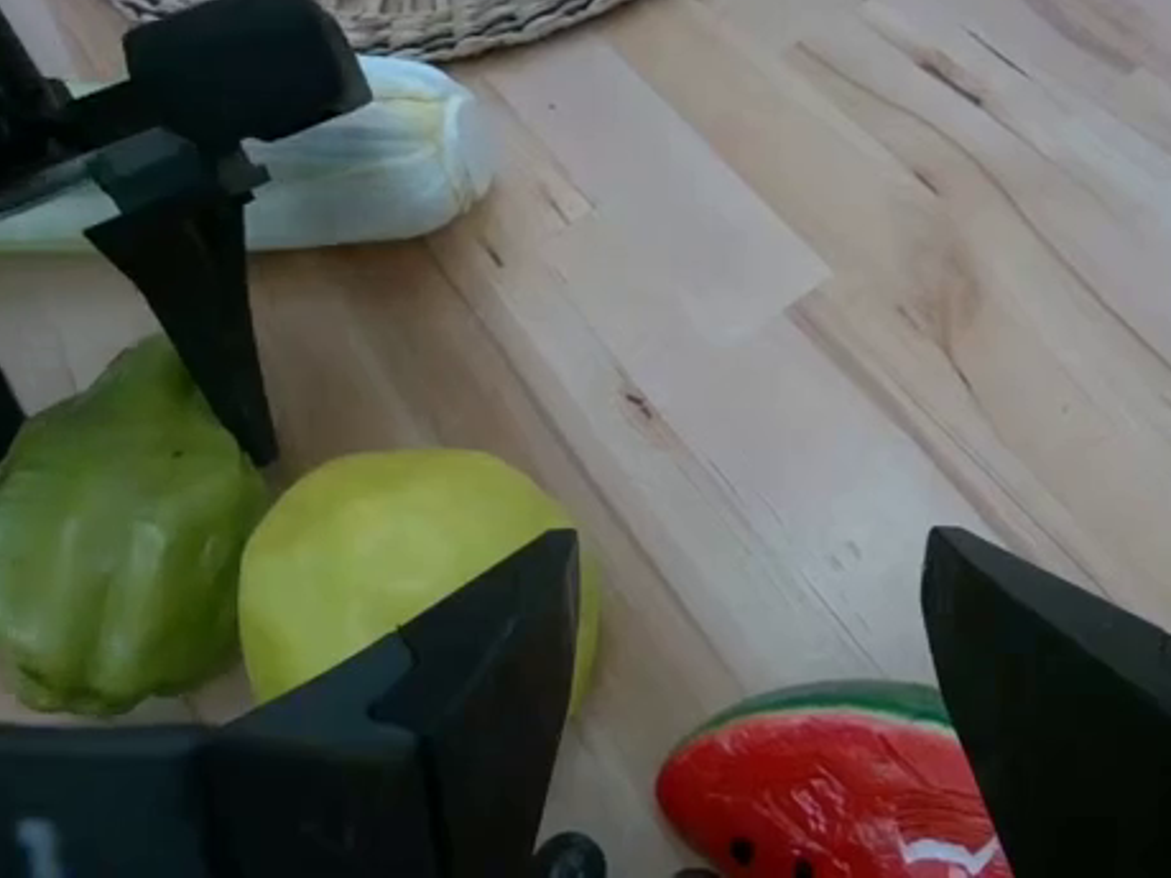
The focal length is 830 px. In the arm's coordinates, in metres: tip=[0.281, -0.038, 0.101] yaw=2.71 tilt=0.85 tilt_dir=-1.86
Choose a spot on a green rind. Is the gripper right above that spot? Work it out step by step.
Green rind: at (909, 703)
Where the gripper would land: (793, 679)
Gap right in the picture ~ 0.024 m
Gap up in the picture ~ -0.007 m
Picture right, in the arm's axes = (cos(yaw), sin(yaw)) = (cos(2.71), sin(2.71)) = (-0.908, 0.418)
Picture up, in the arm's axes = (-sin(yaw), cos(yaw)) = (-0.418, -0.908)
Move = gap right * picture right + gap up * picture up = 0.024 * (-0.908, 0.418) + (-0.007) * (-0.418, -0.908) = (-0.019, 0.016) m
Goal = tip + move = (0.281, -0.038) + (-0.019, 0.016) = (0.262, -0.022) m
Distance to move = sqrt((-0.019)**2 + 0.016**2) = 0.025 m
Lined up (within 0.02 m)? 0.025 >= 0.02, so no
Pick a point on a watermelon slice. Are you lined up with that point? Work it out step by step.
Watermelon slice: at (817, 787)
Where the gripper would land: (793, 679)
Gap right in the picture ~ 0.003 m
Gap up in the picture ~ -0.022 m
Picture right, in the arm's axes = (cos(yaw), sin(yaw)) = (cos(2.71), sin(2.71)) = (-0.908, 0.418)
Picture up, in the arm's axes = (-sin(yaw), cos(yaw)) = (-0.418, -0.908)
Move = gap right * picture right + gap up * picture up = 0.003 * (-0.908, 0.418) + (-0.022) * (-0.418, -0.908) = (0.006, 0.021) m
Goal = tip + move = (0.281, -0.038) + (0.006, 0.021) = (0.287, -0.017) m
Distance to move = sqrt(0.006**2 + 0.021**2) = 0.022 m
Lined up (within 0.02 m)? 0.022 >= 0.02, so no
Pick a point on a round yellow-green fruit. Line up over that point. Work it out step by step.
Round yellow-green fruit: at (399, 521)
Where the gripper would land: (793, 679)
Gap right in the picture ~ -0.074 m
Gap up in the picture ~ 0.025 m
Picture right, in the arm's axes = (cos(yaw), sin(yaw)) = (cos(2.71), sin(2.71)) = (-0.908, 0.418)
Picture up, in the arm's axes = (-sin(yaw), cos(yaw)) = (-0.418, -0.908)
Move = gap right * picture right + gap up * picture up = -0.074 * (-0.908, 0.418) + 0.025 * (-0.418, -0.908) = (0.057, -0.054) m
Goal = tip + move = (0.281, -0.038) + (0.057, -0.054) = (0.338, -0.092) m
Distance to move = sqrt(0.057**2 + (-0.054)**2) = 0.079 m
Lined up already (within 0.02 m)? 0.079 >= 0.02, so no
